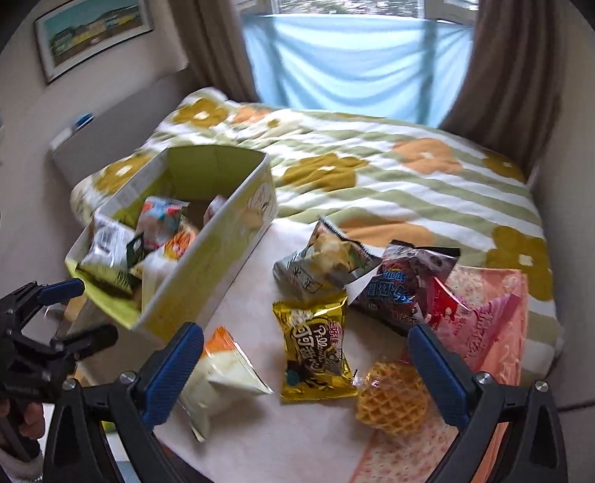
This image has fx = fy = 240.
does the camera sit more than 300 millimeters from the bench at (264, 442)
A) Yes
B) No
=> B) No
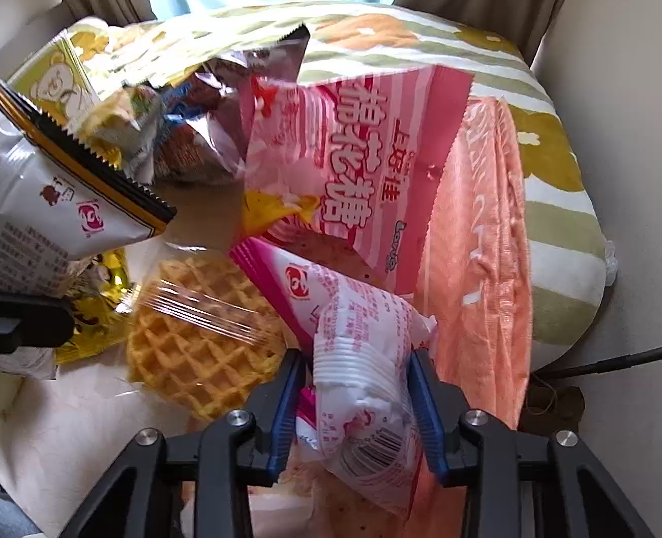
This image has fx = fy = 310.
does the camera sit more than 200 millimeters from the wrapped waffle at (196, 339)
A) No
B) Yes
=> A) No
